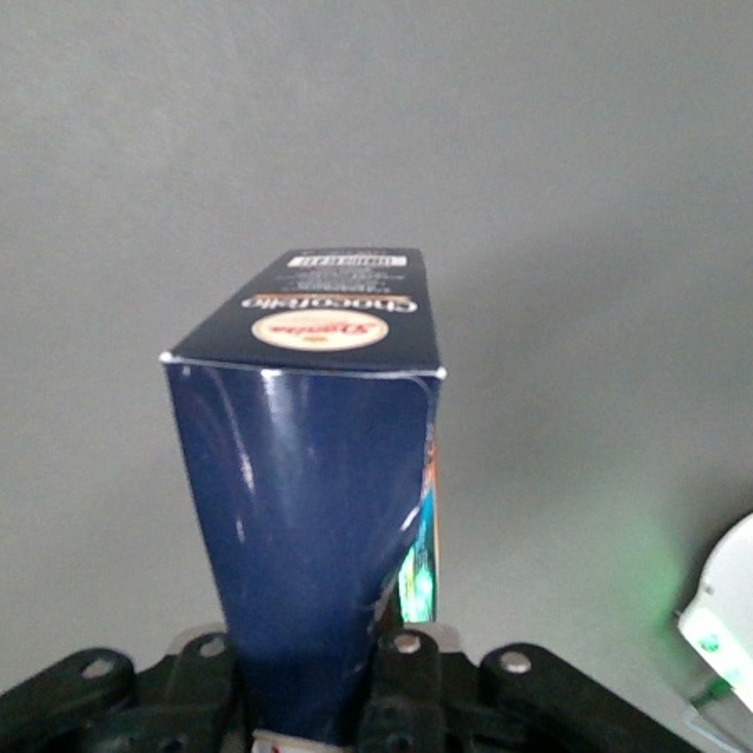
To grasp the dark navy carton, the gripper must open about 3.5 cm.
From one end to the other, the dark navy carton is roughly 7.7 cm.
